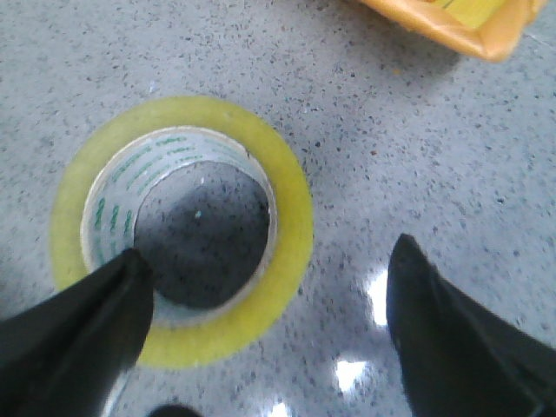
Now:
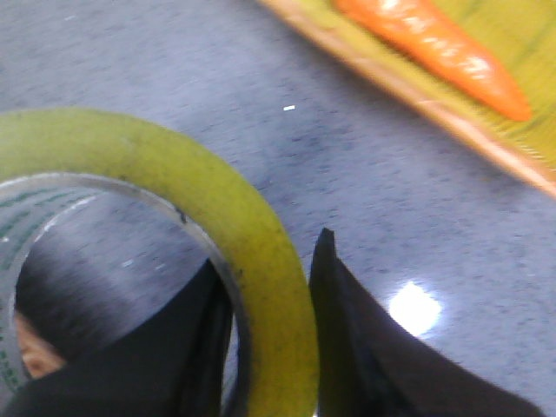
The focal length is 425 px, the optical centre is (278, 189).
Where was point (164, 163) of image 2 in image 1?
moved
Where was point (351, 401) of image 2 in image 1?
on the gripper
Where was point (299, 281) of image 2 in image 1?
moved
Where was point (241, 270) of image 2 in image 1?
moved
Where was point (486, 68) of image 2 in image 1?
out of view
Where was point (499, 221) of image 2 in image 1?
[412, 117]
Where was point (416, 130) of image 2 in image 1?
[320, 21]
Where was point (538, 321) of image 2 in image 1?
[455, 224]
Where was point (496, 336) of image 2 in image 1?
hidden
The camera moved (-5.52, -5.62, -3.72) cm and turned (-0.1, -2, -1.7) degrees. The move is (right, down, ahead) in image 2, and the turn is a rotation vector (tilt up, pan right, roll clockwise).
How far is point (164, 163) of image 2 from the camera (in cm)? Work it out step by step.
Match in image 1: it moved, so can't triangulate
Estimated depth: about 9.5 cm
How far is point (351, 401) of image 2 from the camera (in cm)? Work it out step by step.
Match in image 1: it moves with the camera, so can't triangulate
Estimated depth: about 7.7 cm
